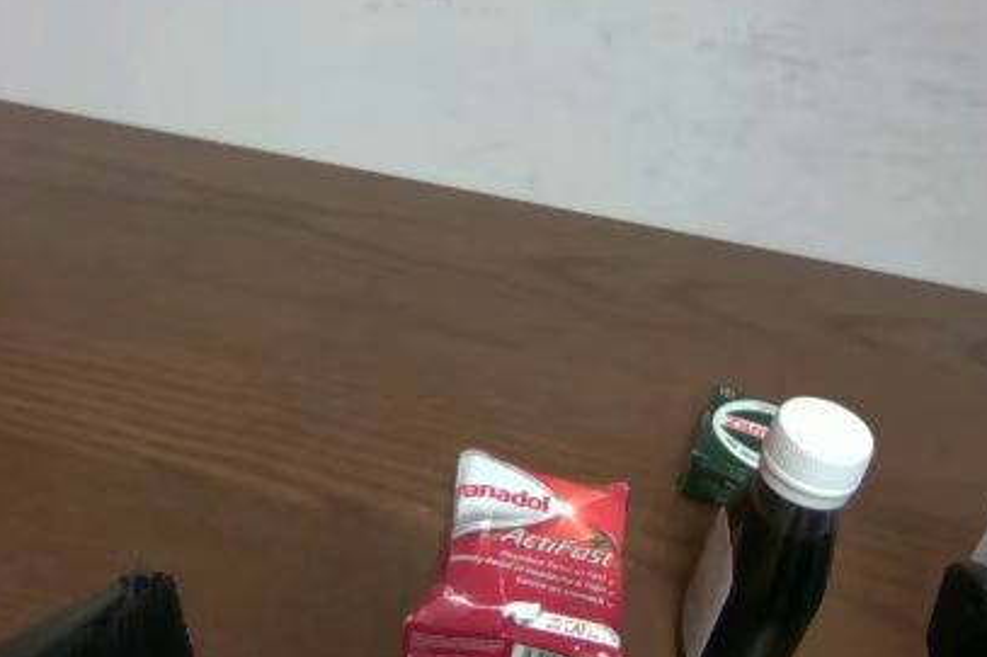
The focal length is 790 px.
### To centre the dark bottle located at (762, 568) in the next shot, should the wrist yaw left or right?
Right.

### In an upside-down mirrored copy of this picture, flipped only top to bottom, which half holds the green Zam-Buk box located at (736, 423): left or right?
Right.

